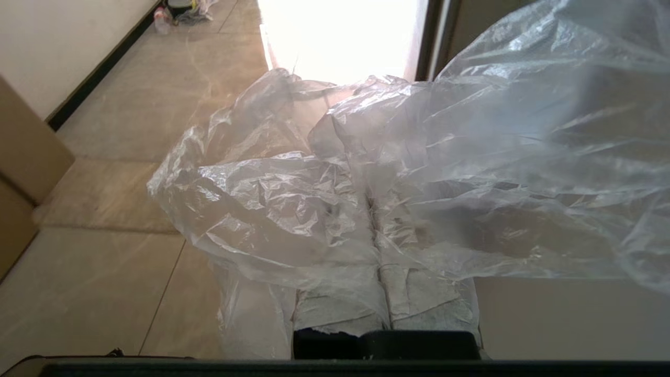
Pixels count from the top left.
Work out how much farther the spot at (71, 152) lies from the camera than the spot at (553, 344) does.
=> 2.1 feet
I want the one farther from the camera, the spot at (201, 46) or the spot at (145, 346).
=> the spot at (201, 46)
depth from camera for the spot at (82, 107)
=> 4.0 feet
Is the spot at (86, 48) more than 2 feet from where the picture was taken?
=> yes
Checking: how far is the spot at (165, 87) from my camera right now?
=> 4.2 feet
